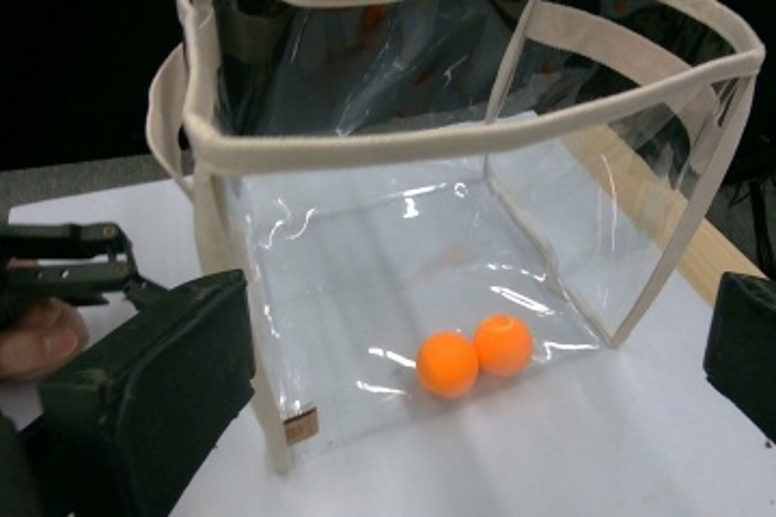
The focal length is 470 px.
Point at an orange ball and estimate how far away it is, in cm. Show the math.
Location: (447, 358)
Opposite edges: (447, 332), (447, 397)
Size in pixels = 397 − 332 = 65 px
True size ≈ 4.0 cm
Distance = focal length × true size ÷ size in pixels = 470 × 4.0 ÷ 65 = 28.9 cm
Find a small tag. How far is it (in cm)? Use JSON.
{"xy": [300, 425], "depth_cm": 23.9}
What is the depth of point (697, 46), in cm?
27.3
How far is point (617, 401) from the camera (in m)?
0.317
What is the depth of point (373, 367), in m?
0.320
